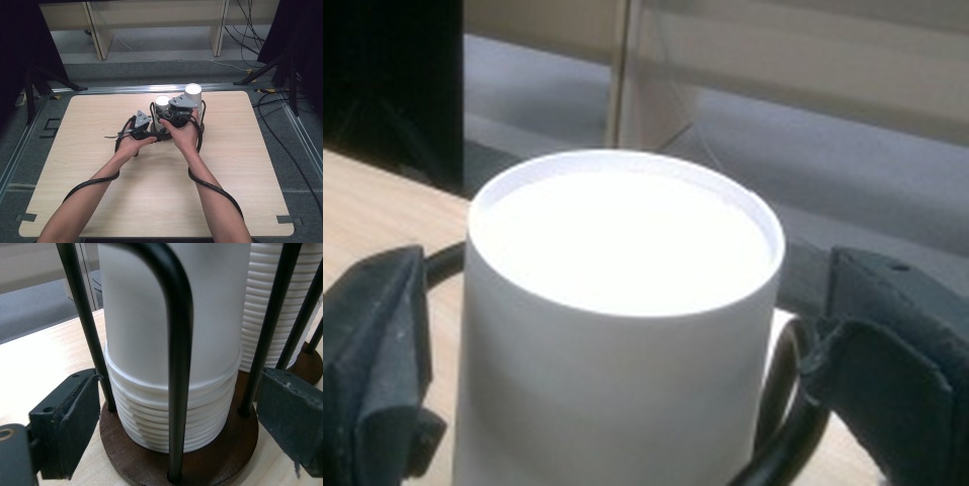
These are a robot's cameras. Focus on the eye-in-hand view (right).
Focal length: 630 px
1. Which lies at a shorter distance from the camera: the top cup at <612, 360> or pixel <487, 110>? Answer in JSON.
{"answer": "top cup at <612, 360>"}
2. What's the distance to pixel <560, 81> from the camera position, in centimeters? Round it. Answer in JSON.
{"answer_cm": 242}
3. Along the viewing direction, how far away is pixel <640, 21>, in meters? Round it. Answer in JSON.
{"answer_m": 1.63}
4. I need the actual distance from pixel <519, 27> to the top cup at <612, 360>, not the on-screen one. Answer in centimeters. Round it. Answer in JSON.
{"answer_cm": 188}
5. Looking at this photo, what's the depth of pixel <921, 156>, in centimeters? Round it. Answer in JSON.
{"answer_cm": 209}
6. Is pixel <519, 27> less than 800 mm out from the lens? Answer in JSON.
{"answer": false}
